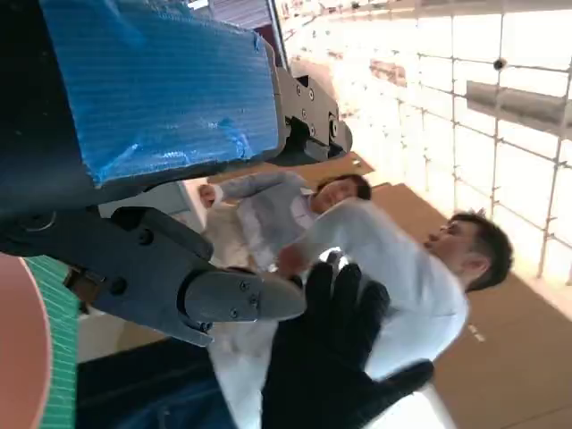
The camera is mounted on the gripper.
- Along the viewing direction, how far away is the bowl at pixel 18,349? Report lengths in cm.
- 26 cm
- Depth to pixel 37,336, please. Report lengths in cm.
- 27 cm
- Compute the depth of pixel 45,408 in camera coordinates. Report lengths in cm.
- 37 cm
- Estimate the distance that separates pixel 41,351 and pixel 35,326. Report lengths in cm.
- 2 cm
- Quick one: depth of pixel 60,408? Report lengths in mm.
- 386 mm
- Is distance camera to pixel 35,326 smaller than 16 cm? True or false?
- false
